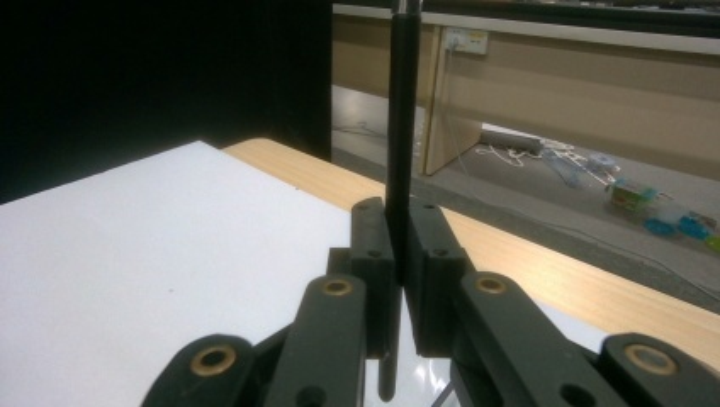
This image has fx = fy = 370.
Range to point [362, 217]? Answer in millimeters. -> 97 millimeters.
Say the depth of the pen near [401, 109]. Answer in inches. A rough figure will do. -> 3 inches.
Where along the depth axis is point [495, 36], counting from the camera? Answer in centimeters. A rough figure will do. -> 129 centimeters.
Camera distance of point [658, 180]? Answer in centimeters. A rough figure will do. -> 169 centimeters.
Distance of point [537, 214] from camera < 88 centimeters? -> No.
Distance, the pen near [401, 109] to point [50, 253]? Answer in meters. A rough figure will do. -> 0.34 meters.
